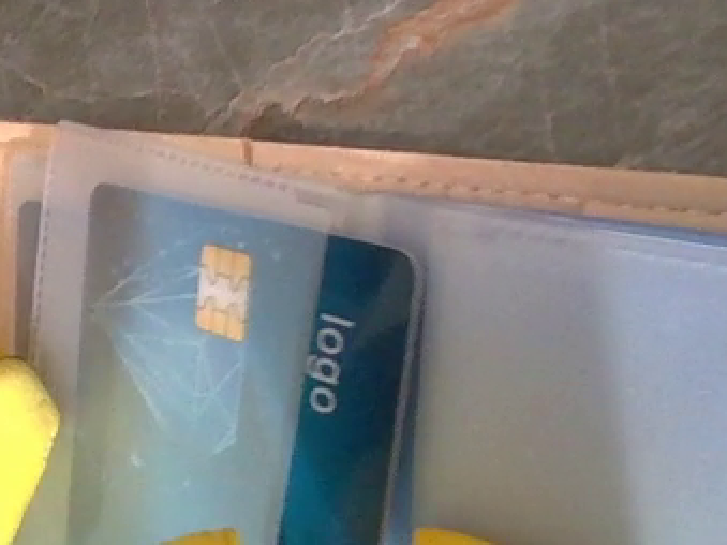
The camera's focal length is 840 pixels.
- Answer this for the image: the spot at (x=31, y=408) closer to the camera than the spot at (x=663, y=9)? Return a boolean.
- false
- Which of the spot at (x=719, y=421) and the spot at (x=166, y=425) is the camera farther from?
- the spot at (x=166, y=425)
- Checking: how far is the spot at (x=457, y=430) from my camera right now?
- 0.091 m
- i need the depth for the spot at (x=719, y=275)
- 0.076 m
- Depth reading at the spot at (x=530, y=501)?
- 0.087 m
